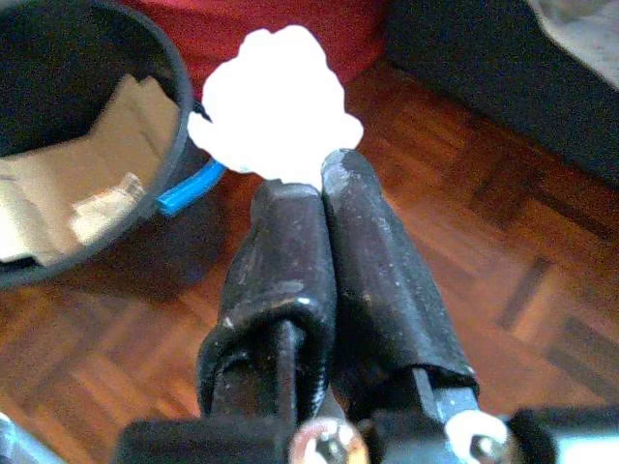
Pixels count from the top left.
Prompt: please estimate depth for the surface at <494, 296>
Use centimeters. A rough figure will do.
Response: 55 cm or so.

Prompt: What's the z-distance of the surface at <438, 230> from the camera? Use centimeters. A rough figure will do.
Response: It's 59 cm away.

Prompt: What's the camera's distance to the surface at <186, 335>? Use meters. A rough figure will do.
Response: Close to 0.58 m.

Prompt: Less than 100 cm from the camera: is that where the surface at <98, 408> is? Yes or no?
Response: yes

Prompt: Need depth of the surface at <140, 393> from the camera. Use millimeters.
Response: 563 mm from the camera.

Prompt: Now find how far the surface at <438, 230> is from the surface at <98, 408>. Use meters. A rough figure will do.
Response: Around 0.56 m.

